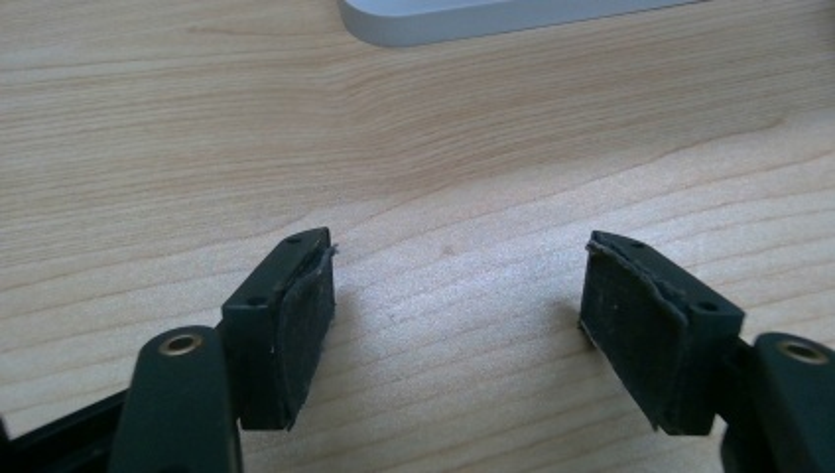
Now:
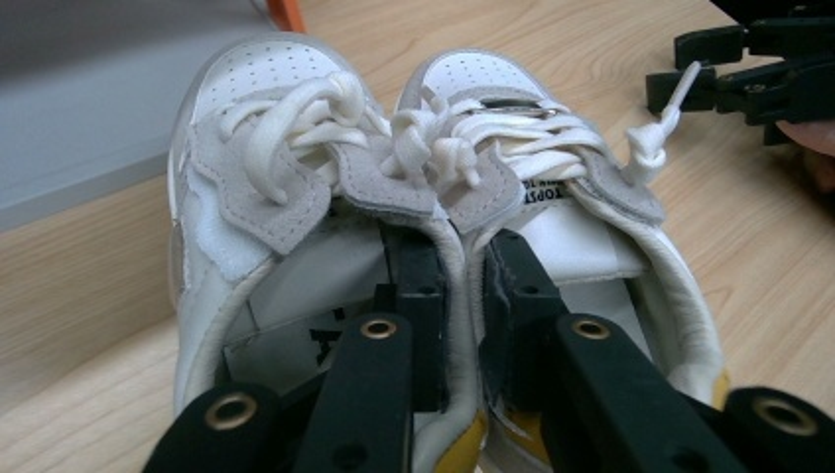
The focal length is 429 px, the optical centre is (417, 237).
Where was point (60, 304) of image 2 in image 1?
[636, 91]
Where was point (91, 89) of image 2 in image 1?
out of view
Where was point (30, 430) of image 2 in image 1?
[641, 197]
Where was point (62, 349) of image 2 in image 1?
[650, 132]
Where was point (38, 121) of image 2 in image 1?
out of view
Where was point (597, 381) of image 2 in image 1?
on the gripper
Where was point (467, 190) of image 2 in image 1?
out of view
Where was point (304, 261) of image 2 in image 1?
out of view
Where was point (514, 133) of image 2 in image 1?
out of view
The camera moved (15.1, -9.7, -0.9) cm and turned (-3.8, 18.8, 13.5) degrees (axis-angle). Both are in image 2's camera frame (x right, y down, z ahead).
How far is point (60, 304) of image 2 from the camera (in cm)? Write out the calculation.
Same point in image 1: (636, 91)
Lens distortion: small
With the camera's turn undone = (636, 91) rotated by (3.8, -18.8, -13.5) degrees = (444, 45)
Disparity in x = 444 - 60 = 384 px
Pixels from centre = 444 - 417 = 27 px
Depth = (focal length * move right - pixels from centre * move ahead) / disparity = (429 * 15.1 - 27 * (-0.9)) / 384 = (6477.9 - (-24.3)) / 384 = 6502.2 / 384 = 16.9 cm
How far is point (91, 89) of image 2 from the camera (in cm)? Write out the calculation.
Same point in image 1: out of view, so can't triangulate
Depth ≈ 20.4 cm
